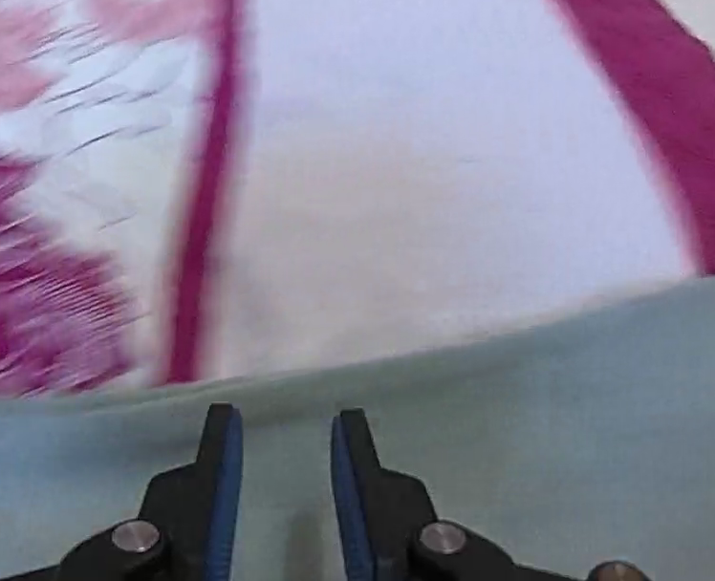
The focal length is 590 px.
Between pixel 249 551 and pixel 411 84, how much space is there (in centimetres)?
19.9

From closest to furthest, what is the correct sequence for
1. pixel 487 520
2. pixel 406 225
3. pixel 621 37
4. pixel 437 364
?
pixel 487 520 → pixel 437 364 → pixel 406 225 → pixel 621 37

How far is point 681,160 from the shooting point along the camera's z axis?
28.4cm

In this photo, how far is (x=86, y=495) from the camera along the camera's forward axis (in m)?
0.126

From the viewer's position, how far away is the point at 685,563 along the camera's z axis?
0.511ft

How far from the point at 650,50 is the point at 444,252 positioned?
30.0 centimetres

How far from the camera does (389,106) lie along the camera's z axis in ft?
0.768

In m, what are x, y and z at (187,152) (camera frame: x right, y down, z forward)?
(-0.057, -0.047, 0.190)

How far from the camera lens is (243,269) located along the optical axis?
0.174 meters

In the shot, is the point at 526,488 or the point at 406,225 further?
the point at 406,225

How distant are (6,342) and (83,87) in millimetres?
103

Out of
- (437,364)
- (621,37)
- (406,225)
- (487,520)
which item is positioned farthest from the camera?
(621,37)

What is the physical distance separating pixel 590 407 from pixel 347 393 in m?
0.080

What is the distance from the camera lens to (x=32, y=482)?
123 millimetres

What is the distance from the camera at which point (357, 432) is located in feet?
0.353

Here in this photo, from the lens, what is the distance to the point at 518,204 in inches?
8.78

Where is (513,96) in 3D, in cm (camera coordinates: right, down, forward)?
(7.7, -9.2, 26.5)

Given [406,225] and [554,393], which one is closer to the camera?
[554,393]

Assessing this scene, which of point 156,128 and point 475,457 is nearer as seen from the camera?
point 475,457

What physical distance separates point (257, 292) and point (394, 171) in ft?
0.246

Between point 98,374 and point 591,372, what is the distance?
150 mm

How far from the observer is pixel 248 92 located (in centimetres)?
21.6

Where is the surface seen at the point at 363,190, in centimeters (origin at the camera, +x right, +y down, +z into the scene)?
(0.2, -3.5, 20.5)
